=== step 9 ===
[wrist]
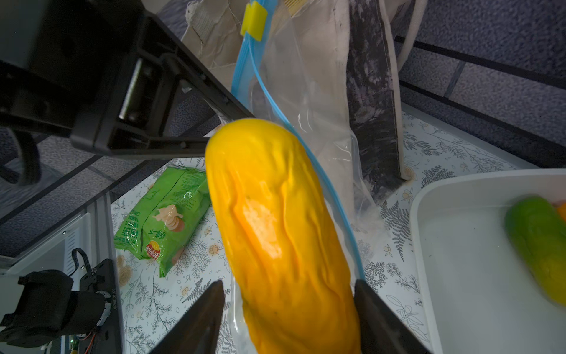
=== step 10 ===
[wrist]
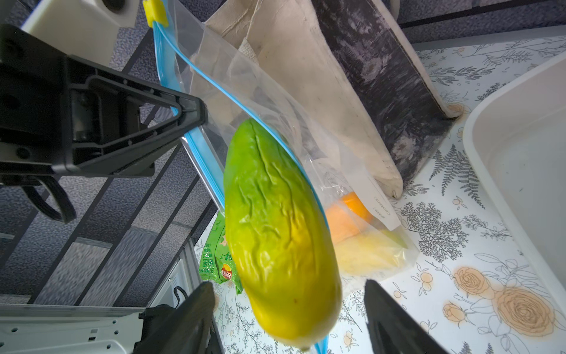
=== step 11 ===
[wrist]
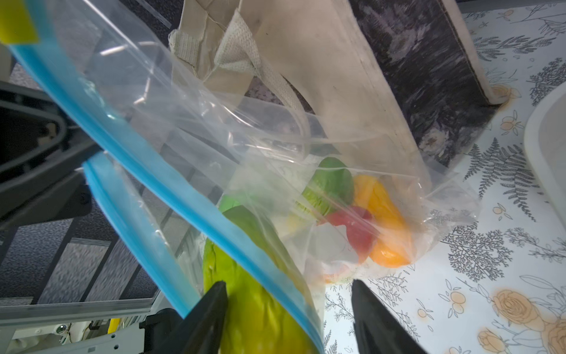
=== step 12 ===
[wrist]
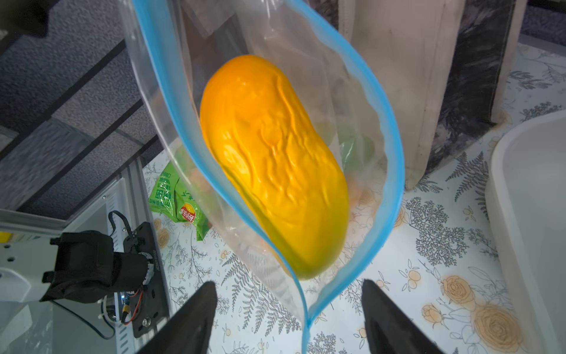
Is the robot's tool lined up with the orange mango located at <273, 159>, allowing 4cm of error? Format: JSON {"answer": false}
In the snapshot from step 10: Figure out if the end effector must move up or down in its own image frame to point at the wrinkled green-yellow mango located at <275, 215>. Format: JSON {"answer": "up"}
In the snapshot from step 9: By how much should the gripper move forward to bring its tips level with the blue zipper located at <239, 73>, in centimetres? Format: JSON {"answer_cm": 6.9}
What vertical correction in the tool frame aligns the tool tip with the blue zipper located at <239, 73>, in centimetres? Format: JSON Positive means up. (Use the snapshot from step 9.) {"up_cm": 8.7}
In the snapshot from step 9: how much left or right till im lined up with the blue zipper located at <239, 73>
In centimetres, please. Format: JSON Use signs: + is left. {"left_cm": 2.9}
